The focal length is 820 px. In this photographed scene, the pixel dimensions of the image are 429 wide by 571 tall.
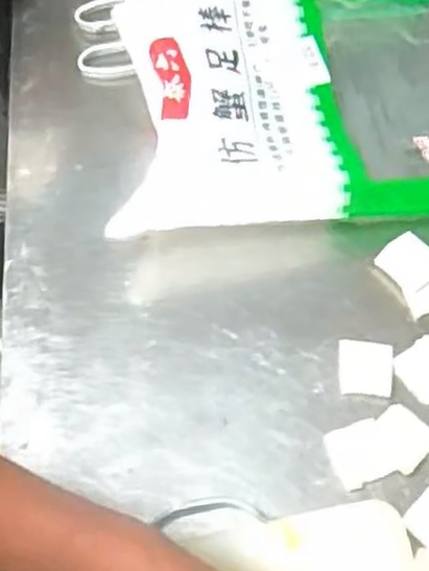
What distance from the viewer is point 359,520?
609 mm

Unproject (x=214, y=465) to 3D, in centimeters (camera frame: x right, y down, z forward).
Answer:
(0.0, 13.9, 65.9)

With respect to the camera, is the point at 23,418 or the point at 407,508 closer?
the point at 407,508

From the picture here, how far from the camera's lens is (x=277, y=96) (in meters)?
0.748

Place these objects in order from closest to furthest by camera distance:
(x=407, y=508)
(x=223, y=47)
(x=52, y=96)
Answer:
1. (x=407, y=508)
2. (x=223, y=47)
3. (x=52, y=96)

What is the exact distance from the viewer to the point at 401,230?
2.420ft

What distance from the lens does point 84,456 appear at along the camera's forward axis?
26.50 inches

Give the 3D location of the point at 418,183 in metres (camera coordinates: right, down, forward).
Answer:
(0.179, -0.090, 0.718)

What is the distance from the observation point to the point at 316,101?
75.8 cm

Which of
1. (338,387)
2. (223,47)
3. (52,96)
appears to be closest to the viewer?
(338,387)

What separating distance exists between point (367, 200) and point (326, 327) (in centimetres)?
11.5

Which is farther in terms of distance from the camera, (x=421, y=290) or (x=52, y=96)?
(x=52, y=96)

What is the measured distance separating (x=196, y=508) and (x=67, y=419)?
132 millimetres

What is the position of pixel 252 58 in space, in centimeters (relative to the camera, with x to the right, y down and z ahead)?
(3.5, -21.2, 75.3)

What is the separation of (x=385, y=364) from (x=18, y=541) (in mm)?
352

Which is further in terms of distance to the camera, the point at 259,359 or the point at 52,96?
the point at 52,96

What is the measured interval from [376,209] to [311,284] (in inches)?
3.44

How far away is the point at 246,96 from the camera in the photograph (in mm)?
736

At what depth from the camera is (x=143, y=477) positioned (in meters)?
0.662

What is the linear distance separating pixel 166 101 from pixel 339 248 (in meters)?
0.205

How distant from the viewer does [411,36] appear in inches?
32.83

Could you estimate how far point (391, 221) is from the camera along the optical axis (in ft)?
2.416

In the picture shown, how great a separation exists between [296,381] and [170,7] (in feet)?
1.226
